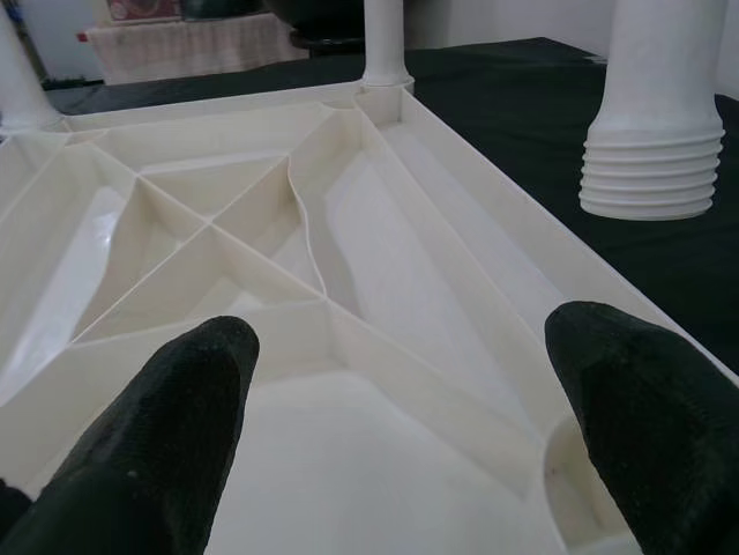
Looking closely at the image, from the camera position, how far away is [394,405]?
0.528 feet

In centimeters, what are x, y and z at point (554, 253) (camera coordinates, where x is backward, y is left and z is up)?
(-19.2, -7.3, 0.9)

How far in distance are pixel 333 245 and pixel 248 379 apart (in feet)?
0.474

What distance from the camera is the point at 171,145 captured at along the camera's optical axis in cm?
31.5

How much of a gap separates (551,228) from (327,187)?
139 mm

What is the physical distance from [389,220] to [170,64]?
0.765 m

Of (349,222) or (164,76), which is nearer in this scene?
(349,222)

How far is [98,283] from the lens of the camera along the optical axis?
207mm

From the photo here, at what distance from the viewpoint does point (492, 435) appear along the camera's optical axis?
0.140 m

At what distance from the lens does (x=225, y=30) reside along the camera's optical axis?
82.8 centimetres

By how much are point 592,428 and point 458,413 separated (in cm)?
6.6

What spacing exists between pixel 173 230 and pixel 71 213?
8.4cm

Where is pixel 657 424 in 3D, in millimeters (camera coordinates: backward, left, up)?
(-69, -42, -22)

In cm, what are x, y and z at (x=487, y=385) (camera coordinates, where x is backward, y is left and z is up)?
(-16.0, -3.8, -3.7)

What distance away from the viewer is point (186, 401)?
0.231ft

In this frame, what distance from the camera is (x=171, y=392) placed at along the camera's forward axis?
0.070m

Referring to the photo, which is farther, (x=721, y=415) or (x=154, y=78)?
(x=154, y=78)

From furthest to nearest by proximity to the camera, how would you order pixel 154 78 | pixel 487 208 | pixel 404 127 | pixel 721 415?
1. pixel 154 78
2. pixel 404 127
3. pixel 487 208
4. pixel 721 415

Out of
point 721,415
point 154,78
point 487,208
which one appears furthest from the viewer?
point 154,78

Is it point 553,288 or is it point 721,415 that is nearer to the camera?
point 721,415

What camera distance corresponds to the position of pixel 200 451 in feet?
0.233

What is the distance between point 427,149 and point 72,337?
23.2 centimetres

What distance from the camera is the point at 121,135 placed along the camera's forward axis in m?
0.308
